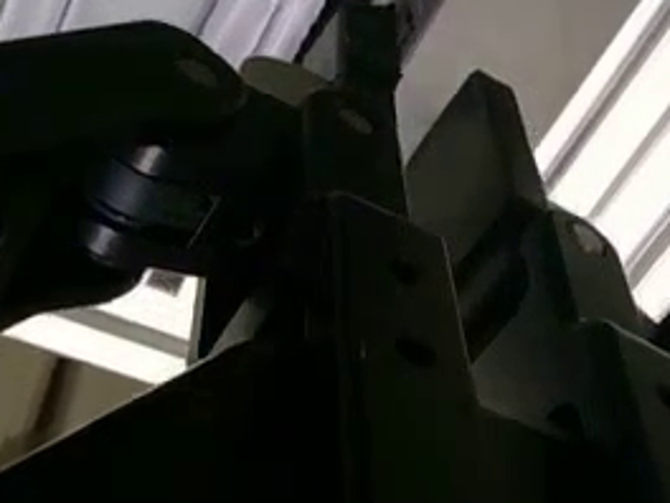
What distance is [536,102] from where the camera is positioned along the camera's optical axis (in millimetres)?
246

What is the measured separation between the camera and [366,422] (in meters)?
0.073

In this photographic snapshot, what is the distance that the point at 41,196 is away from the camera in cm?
9.4

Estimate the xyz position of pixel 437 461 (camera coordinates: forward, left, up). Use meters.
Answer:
(0.074, -0.007, -0.015)

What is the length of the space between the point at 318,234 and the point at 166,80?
0.024 metres

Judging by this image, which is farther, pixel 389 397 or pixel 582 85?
pixel 582 85

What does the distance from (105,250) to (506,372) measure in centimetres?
4.5

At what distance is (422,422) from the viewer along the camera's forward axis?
7.6 cm

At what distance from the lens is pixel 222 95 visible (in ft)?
0.342

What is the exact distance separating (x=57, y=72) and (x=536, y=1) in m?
0.158

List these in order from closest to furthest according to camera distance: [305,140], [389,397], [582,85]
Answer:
[389,397] < [305,140] < [582,85]

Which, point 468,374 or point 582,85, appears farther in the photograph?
point 582,85

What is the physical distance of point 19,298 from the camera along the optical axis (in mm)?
97

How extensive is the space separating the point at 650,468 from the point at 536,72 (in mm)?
171

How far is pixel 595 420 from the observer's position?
9.2cm

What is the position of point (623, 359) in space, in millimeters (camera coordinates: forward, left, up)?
(93, -27, -10)

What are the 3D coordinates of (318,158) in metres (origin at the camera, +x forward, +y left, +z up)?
(0.103, 0.002, 0.010)

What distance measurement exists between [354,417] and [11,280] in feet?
0.128

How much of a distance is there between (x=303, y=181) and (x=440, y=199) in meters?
0.044

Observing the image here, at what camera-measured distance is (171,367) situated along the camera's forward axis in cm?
30.9

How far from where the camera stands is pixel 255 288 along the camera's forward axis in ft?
0.340

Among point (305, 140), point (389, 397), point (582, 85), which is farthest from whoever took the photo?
point (582, 85)
